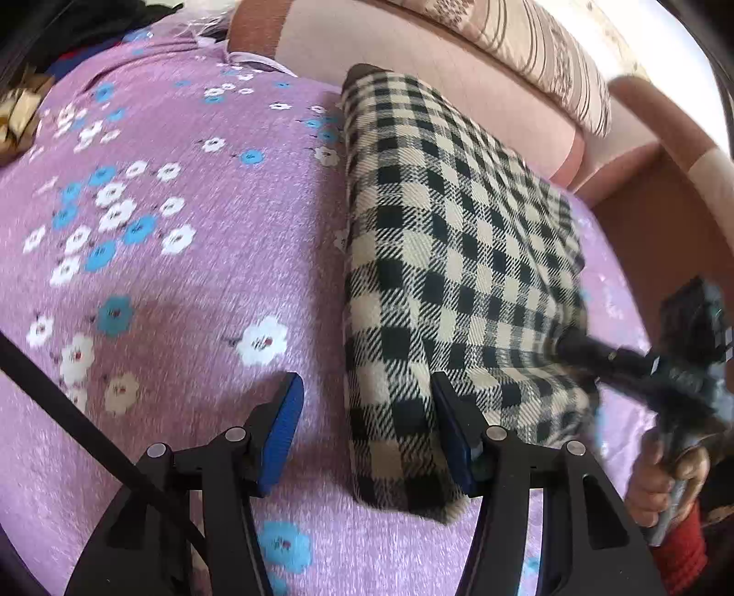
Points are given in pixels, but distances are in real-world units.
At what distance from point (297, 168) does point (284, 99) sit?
15.1cm

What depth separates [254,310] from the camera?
0.142 meters

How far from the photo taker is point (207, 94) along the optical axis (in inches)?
8.57

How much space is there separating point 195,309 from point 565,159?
764mm

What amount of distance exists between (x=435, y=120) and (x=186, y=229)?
0.620 ft

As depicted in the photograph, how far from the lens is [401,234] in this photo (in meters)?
0.124

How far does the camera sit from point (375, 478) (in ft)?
0.320

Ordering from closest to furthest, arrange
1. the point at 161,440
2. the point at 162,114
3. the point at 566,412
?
the point at 161,440
the point at 566,412
the point at 162,114

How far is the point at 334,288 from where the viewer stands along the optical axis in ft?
0.546

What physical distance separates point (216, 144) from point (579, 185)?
825 mm

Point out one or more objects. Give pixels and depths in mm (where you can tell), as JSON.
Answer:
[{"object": "wooden side rail", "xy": [664, 183]}, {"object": "striped bolster", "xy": [527, 41]}, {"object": "black-and-cream checked garment", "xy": [458, 256], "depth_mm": 137}, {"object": "pink upholstered headboard", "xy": [413, 60]}, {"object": "purple flowered bedspread", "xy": [174, 256], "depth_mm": 135}]

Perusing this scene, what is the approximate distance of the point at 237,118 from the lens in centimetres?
21.2

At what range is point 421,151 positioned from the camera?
148 mm

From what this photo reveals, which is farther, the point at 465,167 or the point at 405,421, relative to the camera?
the point at 465,167

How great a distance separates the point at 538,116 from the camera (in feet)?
1.326

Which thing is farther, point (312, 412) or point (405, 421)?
point (312, 412)

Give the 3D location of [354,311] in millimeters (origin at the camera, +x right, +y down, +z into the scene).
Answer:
(-5, 2, 118)

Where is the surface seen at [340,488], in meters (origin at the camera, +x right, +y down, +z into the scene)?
(-0.012, 0.088, 0.116)
